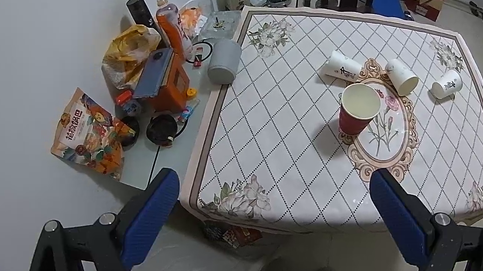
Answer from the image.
Q: Tapping the grey cylinder at [225, 56] on its right side as the camera sees it: will that move the grey cylinder at [225, 56] away from the red cup?
A: yes
Q: To put the grey cylinder at [225, 56] on the opposite side of the red cup in the camera's view, should it be moved left or right?
A: right
